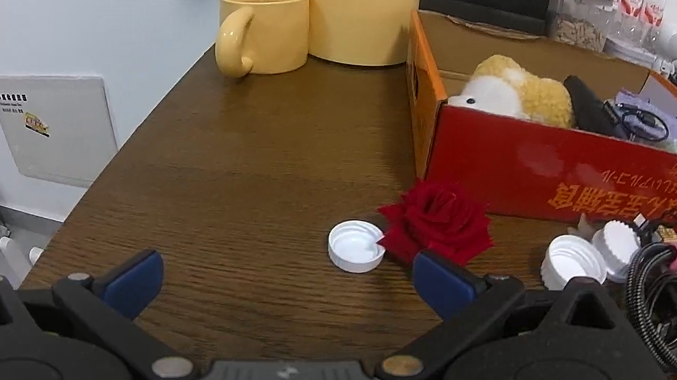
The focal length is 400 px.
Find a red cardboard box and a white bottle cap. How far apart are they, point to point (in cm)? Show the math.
Red cardboard box: pixel (555, 167), depth: about 19.5 cm
White bottle cap: pixel (355, 246), depth: about 20.0 cm
Offset across the image: about 12.8 cm
Depth offset = 20.0 - 19.5 = 0.5 cm
Distance = sqrt(offset across the image^2 + depth offset^2) = sqrt(12.8^2 + 0.5^2) = 12.8 cm
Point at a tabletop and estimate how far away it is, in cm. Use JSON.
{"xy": [238, 146], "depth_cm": 29.2}
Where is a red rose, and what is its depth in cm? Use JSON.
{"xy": [441, 225], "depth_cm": 17.8}
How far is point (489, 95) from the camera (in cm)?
26.5
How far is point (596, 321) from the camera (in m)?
0.07
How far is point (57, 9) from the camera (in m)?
0.71
